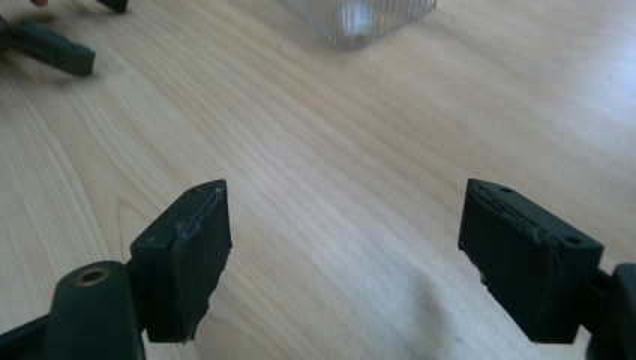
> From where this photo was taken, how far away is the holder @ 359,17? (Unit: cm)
19.9cm
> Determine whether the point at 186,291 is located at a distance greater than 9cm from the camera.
no
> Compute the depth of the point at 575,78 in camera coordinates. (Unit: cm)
18.4cm
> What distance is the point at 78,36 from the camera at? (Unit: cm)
26.0cm
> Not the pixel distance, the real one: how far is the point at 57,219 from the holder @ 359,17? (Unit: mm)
203mm
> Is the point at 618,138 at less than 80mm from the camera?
no
